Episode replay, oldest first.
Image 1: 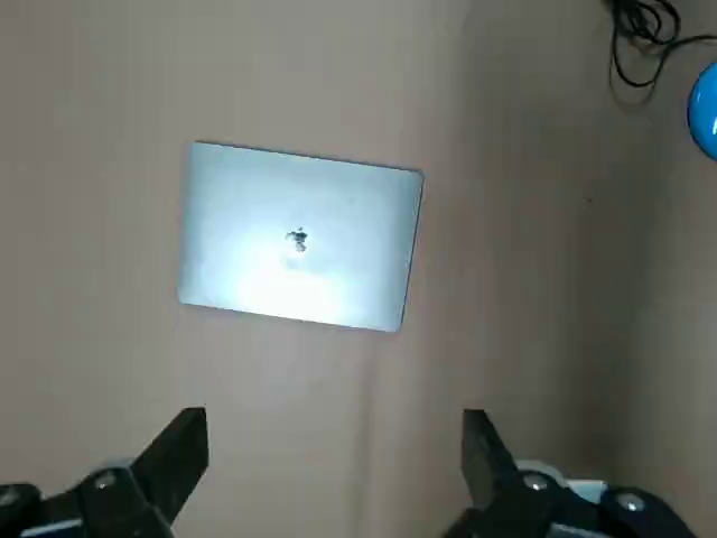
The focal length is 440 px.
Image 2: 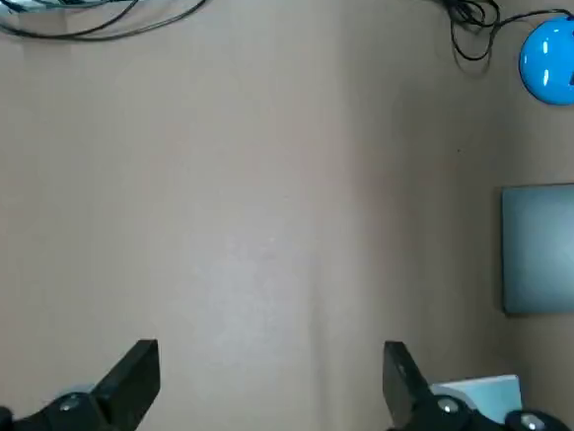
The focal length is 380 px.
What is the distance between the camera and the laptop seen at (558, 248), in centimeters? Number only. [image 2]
62.3
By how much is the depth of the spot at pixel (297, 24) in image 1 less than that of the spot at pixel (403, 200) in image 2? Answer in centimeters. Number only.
9.9
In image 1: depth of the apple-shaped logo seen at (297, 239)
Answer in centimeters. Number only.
58.0
